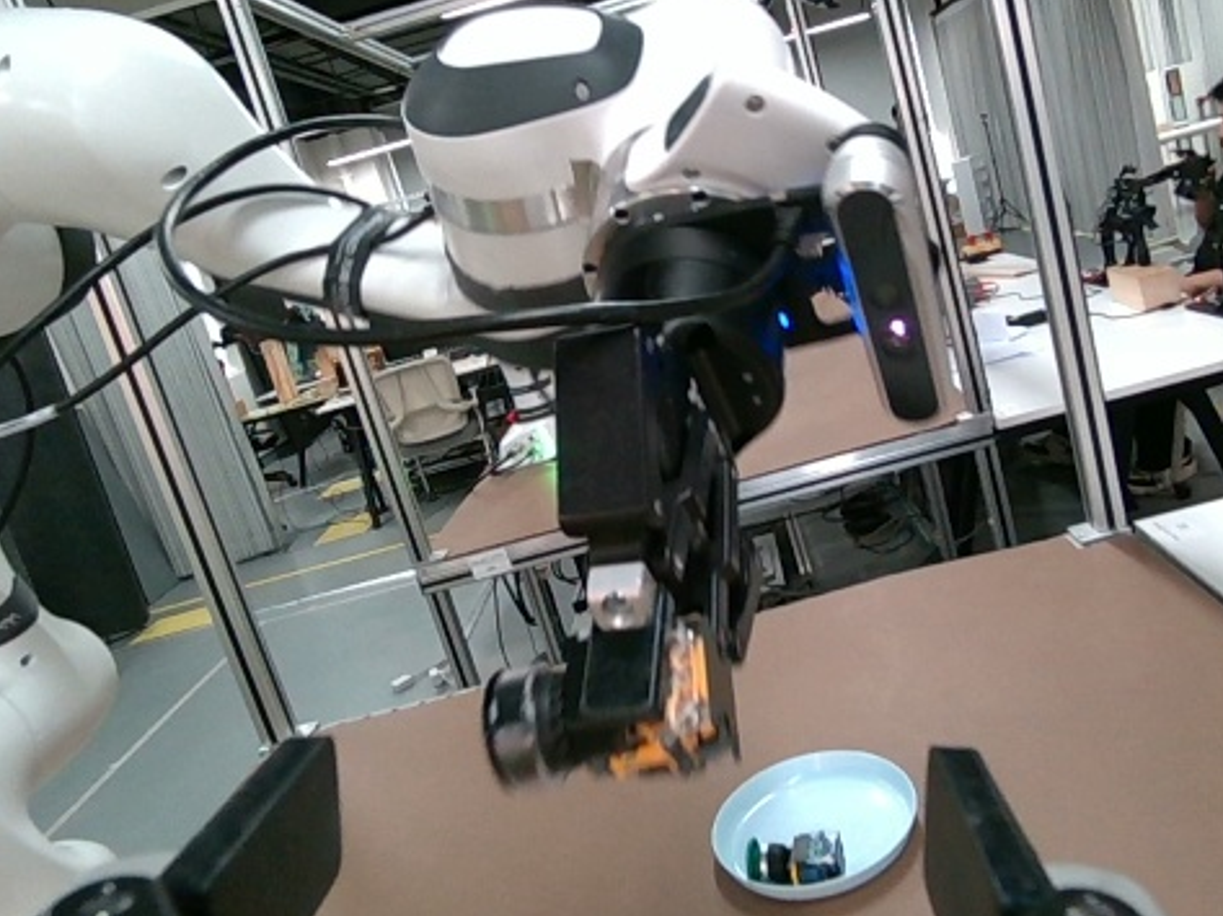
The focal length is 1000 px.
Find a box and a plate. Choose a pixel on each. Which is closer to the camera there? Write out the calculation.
Box: at (1146, 288), depth ≈ 262.8 cm
Plate: at (851, 798), depth ≈ 89.2 cm
Depths: 89.2 < 262.8
Closer: plate
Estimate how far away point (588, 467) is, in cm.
35.3
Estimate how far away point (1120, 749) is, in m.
0.894
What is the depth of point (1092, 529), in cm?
134.9
